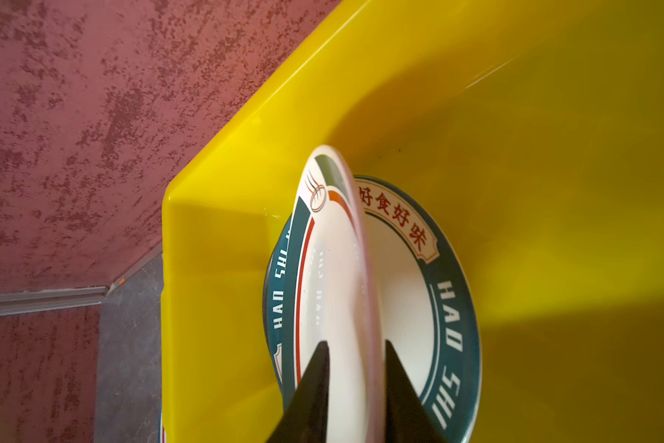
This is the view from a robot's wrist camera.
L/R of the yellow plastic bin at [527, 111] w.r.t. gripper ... Right.
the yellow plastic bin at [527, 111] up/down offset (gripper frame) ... Up: 7.3 cm.
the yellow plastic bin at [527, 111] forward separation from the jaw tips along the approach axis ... 9.2 cm.
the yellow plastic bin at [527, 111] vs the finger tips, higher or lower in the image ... Higher.
